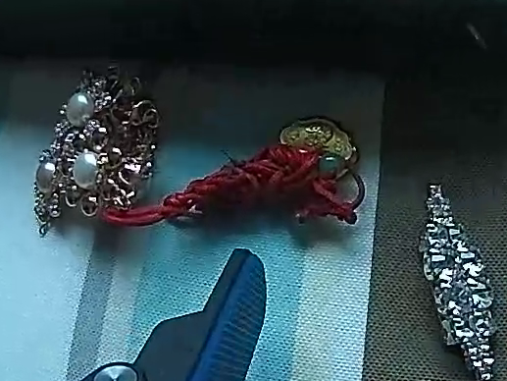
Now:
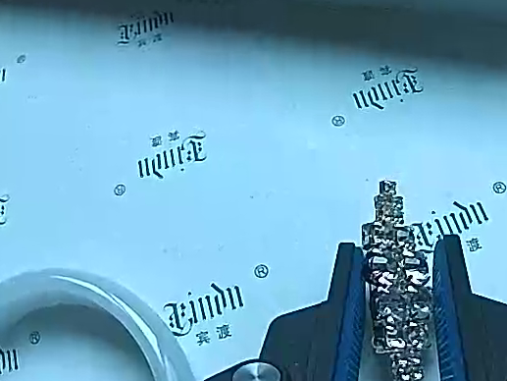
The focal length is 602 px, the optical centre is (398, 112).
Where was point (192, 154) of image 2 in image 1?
out of view
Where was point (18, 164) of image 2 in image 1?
out of view
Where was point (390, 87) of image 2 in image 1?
out of view
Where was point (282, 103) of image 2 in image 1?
out of view
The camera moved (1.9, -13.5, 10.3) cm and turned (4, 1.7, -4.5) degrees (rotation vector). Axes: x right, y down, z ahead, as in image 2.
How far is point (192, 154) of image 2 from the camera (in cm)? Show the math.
Match in image 1: out of view, so can't triangulate
Depth by eye ≈ 14.7 cm
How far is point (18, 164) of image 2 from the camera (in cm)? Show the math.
Match in image 1: out of view, so can't triangulate
Depth by eye ≈ 14.3 cm
